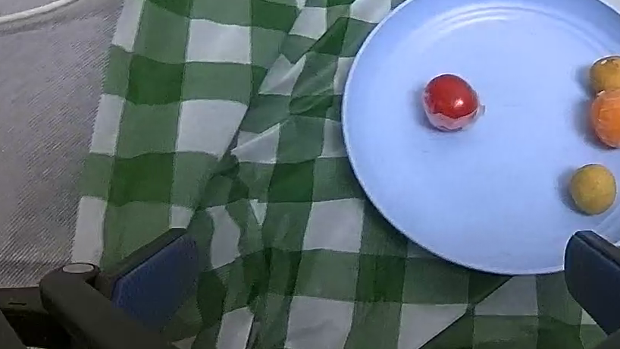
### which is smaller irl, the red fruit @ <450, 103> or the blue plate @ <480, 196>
the red fruit

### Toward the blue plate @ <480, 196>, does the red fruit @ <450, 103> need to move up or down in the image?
down

